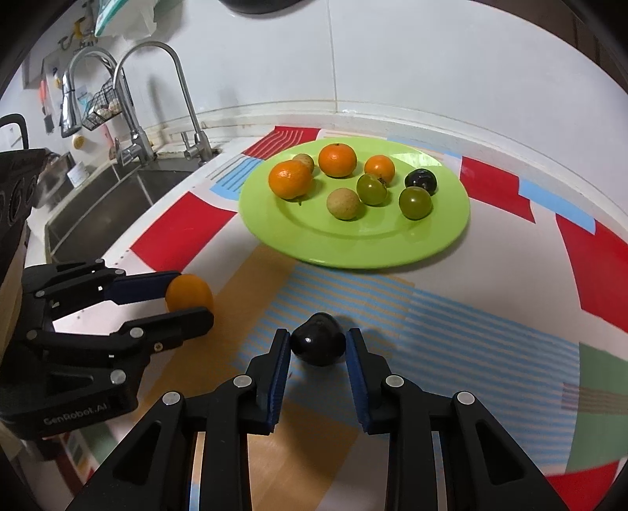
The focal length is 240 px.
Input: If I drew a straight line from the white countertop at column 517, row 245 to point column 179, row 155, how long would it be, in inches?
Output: approximately 23.5 inches
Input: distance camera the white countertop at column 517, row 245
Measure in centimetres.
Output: approximately 16.8 centimetres
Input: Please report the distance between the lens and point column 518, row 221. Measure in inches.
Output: approximately 7.4 inches
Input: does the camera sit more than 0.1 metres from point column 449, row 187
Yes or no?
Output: yes
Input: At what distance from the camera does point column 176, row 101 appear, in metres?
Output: approximately 0.391 metres
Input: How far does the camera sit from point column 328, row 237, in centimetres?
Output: approximately 17.6 centimetres
